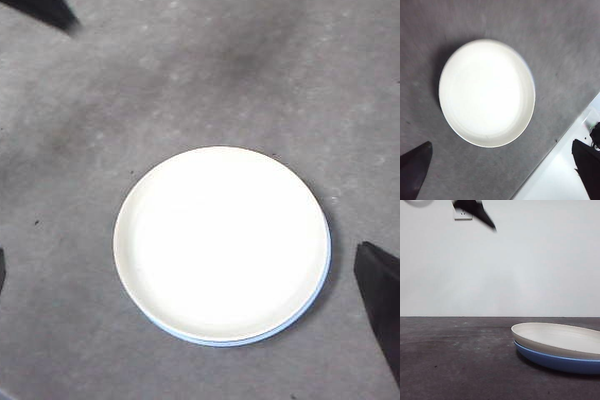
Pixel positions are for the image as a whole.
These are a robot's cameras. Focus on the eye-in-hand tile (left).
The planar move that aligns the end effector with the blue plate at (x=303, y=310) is 105 mm to the right and 206 mm down.
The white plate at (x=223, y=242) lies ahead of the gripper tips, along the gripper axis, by 306 mm.
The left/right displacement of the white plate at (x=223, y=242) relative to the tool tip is 44 mm to the right.
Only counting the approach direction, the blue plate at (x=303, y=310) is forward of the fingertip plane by 223 mm.
